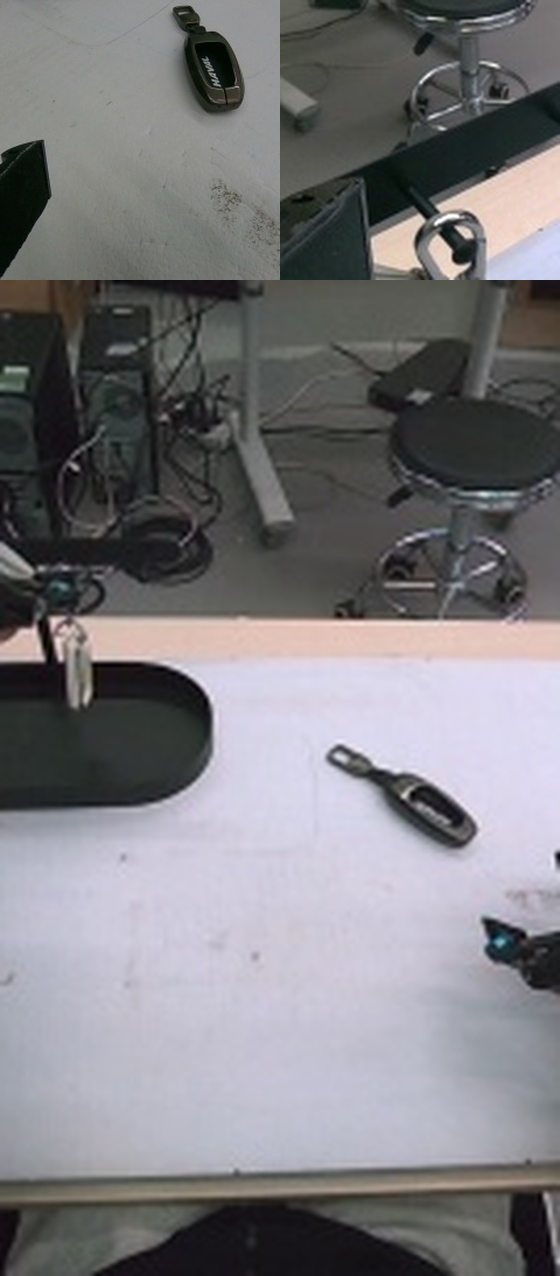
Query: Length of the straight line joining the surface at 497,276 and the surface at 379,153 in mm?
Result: approx. 1102 millimeters
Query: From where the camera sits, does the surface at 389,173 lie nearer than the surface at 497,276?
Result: yep
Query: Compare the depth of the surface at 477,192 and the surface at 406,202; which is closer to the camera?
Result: the surface at 406,202
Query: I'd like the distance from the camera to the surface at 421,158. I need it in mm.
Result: approx. 185 millimeters
